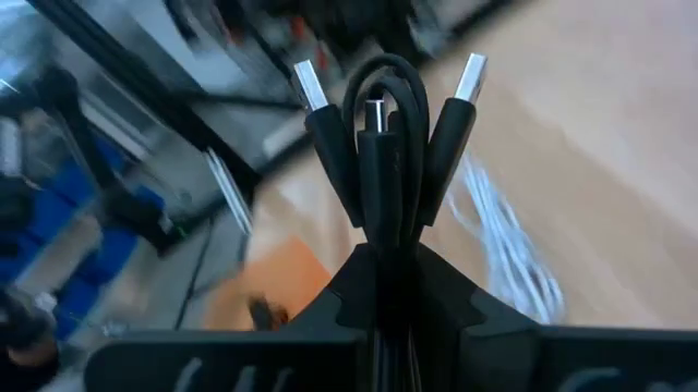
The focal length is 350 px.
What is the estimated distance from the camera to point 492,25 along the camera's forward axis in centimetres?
49.1

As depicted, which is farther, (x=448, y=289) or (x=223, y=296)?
(x=223, y=296)

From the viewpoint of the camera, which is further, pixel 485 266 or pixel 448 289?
pixel 485 266

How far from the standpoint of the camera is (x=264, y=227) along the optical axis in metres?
0.533

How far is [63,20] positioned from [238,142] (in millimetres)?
284

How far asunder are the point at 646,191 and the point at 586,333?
0.258 m

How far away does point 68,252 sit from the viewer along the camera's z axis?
9.203 feet

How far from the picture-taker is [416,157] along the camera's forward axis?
0.091 meters

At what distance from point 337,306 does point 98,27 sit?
61.0 centimetres

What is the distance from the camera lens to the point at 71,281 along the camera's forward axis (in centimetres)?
267.8

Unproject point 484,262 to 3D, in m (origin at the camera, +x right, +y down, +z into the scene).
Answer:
(0.102, 0.050, 0.268)

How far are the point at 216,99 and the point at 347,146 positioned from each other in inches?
21.25

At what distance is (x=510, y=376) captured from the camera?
4.3cm

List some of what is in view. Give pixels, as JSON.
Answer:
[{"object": "black cable", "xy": [388, 142]}]

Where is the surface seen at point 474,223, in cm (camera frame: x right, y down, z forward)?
(10.5, 2.2, 29.7)

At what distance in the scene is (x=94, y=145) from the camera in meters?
0.622

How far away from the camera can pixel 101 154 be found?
0.629 metres

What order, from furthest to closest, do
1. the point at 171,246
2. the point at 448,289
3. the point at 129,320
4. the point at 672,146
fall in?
the point at 129,320 > the point at 171,246 > the point at 672,146 > the point at 448,289
